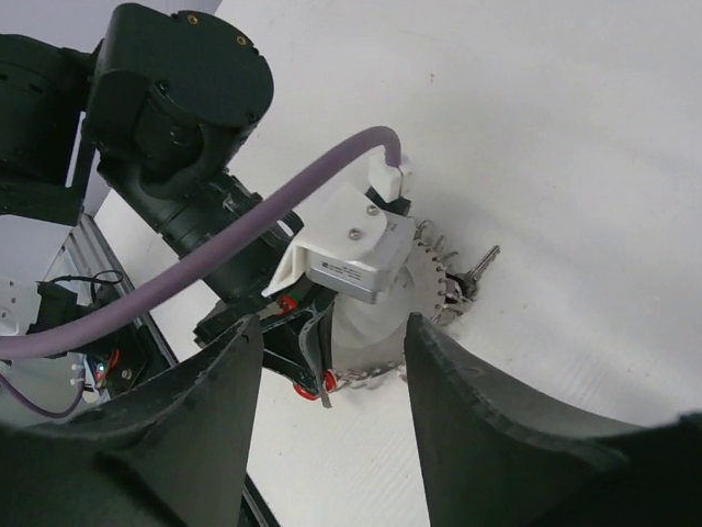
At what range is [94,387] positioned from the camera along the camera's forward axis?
619 mm

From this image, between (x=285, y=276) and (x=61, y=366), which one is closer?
(x=285, y=276)

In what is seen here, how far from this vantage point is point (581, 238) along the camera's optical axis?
33.4 centimetres

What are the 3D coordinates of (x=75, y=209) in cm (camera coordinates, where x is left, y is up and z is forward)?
(14.2, 2.8, 23.8)

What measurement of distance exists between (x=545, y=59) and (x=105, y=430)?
427 mm

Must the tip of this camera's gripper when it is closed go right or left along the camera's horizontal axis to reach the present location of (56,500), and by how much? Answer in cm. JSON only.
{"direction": "left", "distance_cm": 2.3}

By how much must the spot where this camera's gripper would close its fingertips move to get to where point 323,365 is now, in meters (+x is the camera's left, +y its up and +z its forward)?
(0.014, -0.051, 0.176)

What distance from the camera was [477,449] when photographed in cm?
7.4

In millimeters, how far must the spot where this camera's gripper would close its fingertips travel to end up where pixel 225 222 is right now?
137

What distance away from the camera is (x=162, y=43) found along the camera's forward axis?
7.83 inches

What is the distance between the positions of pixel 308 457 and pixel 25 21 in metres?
0.72

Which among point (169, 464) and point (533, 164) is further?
point (533, 164)

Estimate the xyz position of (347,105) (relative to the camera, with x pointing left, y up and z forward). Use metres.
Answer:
(0.005, 0.171, 0.515)

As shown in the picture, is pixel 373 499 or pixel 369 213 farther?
pixel 373 499

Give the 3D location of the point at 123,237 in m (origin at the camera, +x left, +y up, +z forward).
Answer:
(0.354, 0.040, 0.723)

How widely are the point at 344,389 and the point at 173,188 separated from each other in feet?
0.78

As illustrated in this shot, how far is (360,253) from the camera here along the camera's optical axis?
0.685ft

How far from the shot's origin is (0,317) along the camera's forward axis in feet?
1.72

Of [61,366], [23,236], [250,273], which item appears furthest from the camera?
[23,236]

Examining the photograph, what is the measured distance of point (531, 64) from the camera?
0.40m

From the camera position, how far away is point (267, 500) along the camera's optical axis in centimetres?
42.3

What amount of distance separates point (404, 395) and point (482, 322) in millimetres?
85

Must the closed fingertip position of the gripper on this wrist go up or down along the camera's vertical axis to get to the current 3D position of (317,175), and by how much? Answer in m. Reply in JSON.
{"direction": "up", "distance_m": 0.053}

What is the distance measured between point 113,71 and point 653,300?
32.2 cm

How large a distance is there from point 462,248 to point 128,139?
25.8 cm

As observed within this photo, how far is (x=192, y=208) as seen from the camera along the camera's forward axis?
25.6 centimetres

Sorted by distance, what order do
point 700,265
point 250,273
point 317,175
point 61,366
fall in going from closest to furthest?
1. point 317,175
2. point 250,273
3. point 700,265
4. point 61,366
